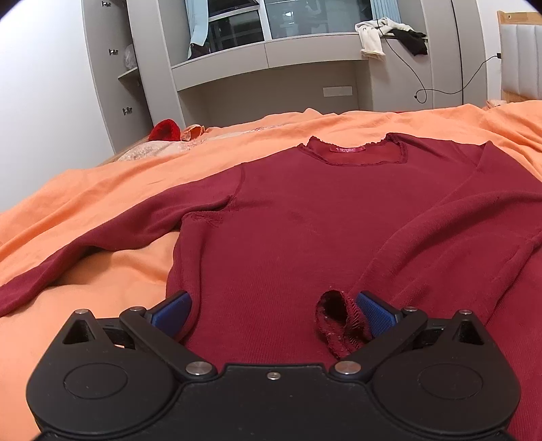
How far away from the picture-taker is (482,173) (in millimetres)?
224

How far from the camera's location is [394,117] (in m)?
0.49

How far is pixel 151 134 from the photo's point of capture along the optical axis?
100.9 cm

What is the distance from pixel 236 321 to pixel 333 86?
2.14 metres

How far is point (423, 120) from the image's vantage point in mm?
447

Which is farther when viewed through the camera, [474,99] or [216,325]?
[474,99]

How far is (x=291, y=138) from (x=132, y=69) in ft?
5.86

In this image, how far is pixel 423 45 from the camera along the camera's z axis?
3.485 ft

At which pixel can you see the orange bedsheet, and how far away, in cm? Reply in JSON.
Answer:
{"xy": [102, 190], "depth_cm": 38.8}

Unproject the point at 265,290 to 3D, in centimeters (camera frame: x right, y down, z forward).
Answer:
(-0.7, 3.4, 15.4)

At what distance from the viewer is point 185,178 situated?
1.213ft

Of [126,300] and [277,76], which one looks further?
[277,76]

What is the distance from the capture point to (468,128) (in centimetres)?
37.5

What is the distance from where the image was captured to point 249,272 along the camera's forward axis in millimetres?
169

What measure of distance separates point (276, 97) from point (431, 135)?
5.927 feet

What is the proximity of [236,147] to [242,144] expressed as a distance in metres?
0.01

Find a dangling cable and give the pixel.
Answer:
(425, 90)

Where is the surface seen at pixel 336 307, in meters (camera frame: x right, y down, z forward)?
(0.032, 0.039, 0.130)

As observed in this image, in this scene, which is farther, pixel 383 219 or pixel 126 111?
pixel 126 111
